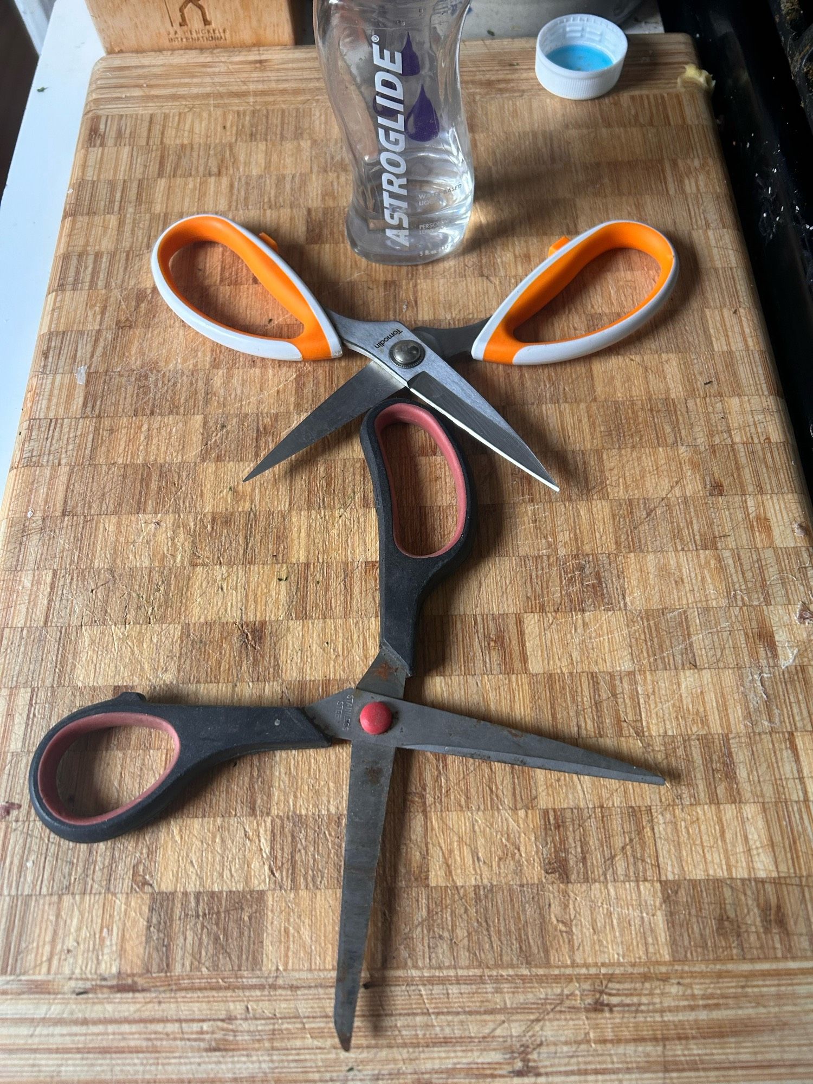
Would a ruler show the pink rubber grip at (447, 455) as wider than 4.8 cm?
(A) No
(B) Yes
(A)
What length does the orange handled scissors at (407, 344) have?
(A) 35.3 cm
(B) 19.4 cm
(B)
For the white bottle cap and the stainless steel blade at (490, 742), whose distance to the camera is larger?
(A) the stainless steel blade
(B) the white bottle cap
(B)
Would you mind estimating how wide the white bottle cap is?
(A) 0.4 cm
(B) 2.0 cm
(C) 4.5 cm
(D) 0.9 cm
(C)
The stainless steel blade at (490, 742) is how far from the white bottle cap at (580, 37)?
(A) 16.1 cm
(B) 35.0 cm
(B)
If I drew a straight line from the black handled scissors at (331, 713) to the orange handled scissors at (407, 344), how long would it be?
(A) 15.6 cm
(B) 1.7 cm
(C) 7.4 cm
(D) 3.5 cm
(A)
